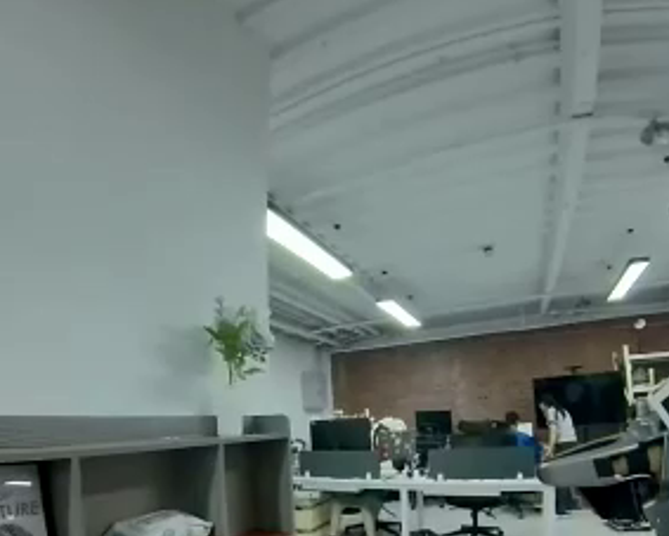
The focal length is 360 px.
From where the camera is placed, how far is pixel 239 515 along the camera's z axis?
2.536ft

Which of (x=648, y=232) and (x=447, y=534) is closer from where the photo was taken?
(x=447, y=534)

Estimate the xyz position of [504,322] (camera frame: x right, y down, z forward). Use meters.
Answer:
(2.358, 0.651, 4.697)

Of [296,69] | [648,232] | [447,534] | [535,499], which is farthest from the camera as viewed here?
[535,499]

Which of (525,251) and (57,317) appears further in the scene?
(525,251)

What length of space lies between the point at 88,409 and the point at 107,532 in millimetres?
245

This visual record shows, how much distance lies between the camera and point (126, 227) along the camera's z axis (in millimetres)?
766

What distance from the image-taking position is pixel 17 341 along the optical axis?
487 mm

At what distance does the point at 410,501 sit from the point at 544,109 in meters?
3.081

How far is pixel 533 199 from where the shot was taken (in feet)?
9.016

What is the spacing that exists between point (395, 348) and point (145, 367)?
4523mm

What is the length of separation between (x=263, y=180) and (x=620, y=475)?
132.2cm

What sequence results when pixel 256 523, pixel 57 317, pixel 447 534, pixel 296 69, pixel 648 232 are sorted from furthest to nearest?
1. pixel 648 232
2. pixel 447 534
3. pixel 296 69
4. pixel 256 523
5. pixel 57 317

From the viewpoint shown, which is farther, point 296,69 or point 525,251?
point 525,251

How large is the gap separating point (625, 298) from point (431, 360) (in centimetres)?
294.0

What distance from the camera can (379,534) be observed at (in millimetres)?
2965

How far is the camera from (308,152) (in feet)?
7.721

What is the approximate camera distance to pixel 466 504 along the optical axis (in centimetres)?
250.4

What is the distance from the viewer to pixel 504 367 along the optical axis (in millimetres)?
4495

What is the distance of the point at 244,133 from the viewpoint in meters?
1.311

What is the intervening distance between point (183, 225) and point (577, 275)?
4478mm

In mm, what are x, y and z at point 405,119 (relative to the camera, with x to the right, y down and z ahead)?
(399, -873, 2124)

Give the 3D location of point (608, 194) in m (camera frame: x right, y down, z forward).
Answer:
(2.185, -0.734, 2.630)
